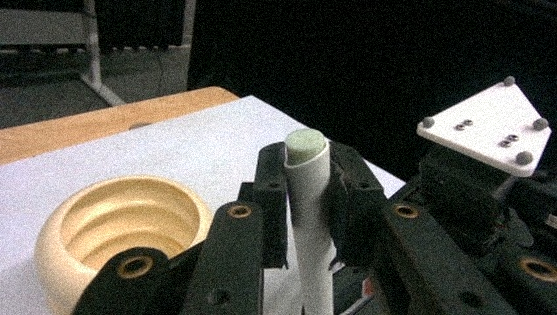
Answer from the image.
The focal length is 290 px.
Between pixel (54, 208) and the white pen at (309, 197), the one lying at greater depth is pixel (54, 208).
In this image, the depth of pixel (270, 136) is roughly 50 cm.
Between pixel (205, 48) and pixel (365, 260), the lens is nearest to pixel (365, 260).
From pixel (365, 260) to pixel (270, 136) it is 43 cm.
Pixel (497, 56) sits 83 cm from the camera.
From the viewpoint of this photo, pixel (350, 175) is 8 cm away.
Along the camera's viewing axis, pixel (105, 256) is 21 cm out.
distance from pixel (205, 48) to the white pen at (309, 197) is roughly 151 cm
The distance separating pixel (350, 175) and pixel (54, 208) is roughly 31 cm.
